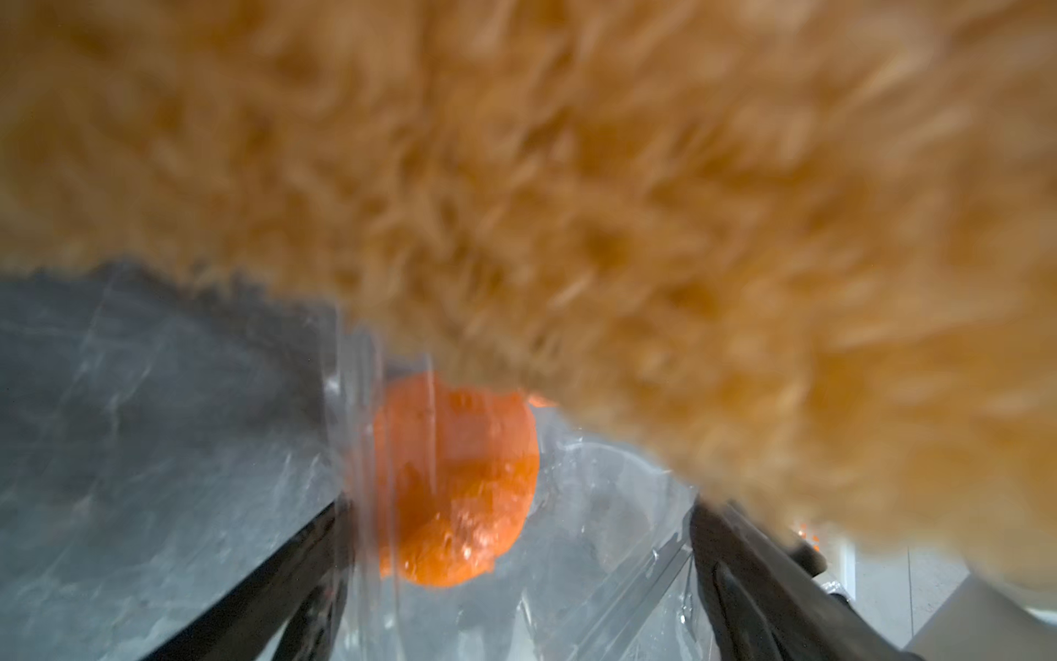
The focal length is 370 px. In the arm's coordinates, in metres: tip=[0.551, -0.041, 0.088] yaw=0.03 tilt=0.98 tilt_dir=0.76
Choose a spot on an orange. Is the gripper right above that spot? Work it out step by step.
Orange: at (458, 481)
Spot straight below the gripper: (472, 504)
Offset right in the picture ~ -0.002 m
Offset up in the picture ~ 0.006 m
Picture right, in the arm's axes = (cos(yaw), sin(yaw)) = (cos(0.03), sin(0.03)) = (1.000, 0.030)
Picture up, in the arm's axes = (-sin(yaw), cos(yaw)) = (-0.030, 1.000)
Move = offset right * picture right + offset up * picture up = -0.002 * (1.000, 0.030) + 0.006 * (-0.030, 1.000) = (-0.002, 0.006) m
Goal = tip + move = (0.551, -0.041) + (-0.002, 0.006) = (0.549, -0.035) m
Distance to move = sqrt((-0.002)**2 + 0.006**2) = 0.006 m
Lined up (within 0.02 m)? 0.006 < 0.02, so yes
